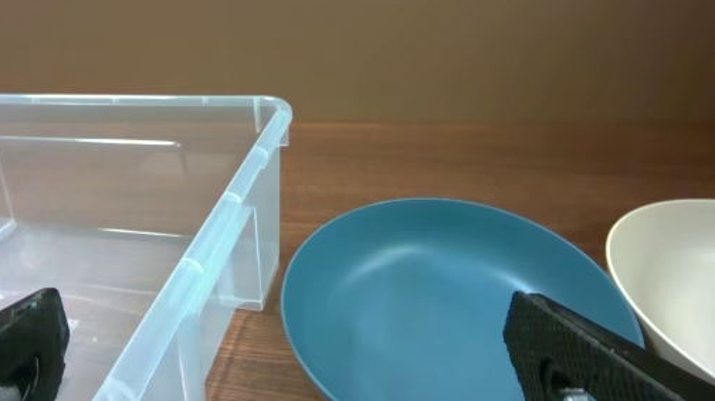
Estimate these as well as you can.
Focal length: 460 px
Which vertical edge of the frame is not the closest one to the container at (95, 196), left or right? -> right
Suppose you stand behind the camera facing the same way. Which shoulder, left or right, is the container at (95, 196) closer to? -> left
